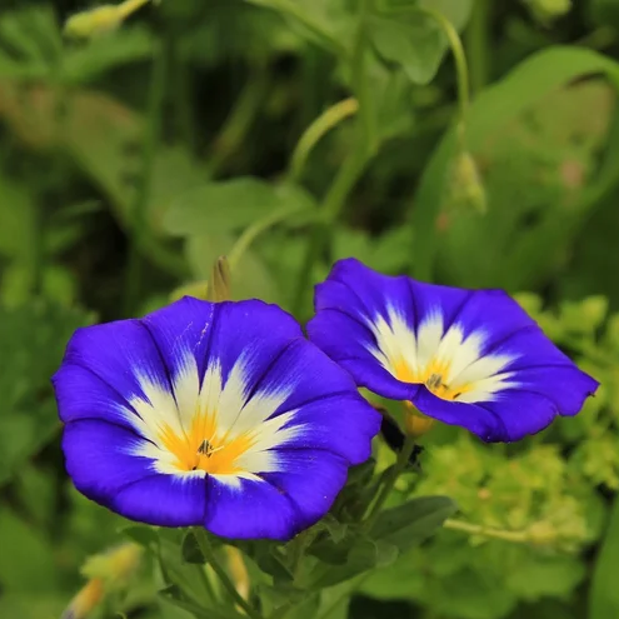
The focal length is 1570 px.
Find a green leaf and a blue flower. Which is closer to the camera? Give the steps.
Green leaf: at (230, 206), depth: about 25.3 cm
Blue flower: at (210, 420), depth: about 18.3 cm
Depths: 18.3 < 25.3
Answer: blue flower
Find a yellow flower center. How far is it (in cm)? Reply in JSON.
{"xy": [205, 447], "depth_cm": 17.8}
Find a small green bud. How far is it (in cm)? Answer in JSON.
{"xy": [468, 184], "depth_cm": 22.9}
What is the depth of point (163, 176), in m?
0.349
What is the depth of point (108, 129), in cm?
35.9
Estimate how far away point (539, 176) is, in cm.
32.2
